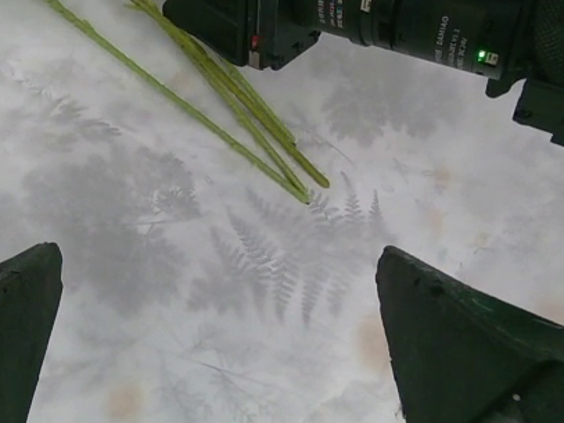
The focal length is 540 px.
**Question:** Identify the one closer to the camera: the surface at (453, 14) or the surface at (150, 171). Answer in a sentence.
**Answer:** I'd say the surface at (453, 14).

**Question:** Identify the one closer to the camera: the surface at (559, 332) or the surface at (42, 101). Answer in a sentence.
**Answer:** I'd say the surface at (559, 332).

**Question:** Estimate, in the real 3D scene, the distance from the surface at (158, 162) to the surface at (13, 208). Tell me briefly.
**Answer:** Just about 92 millimeters.

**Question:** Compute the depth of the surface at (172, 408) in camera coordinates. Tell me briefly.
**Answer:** Somewhere near 325 millimeters.

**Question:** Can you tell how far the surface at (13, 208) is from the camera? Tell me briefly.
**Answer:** Around 305 millimeters.

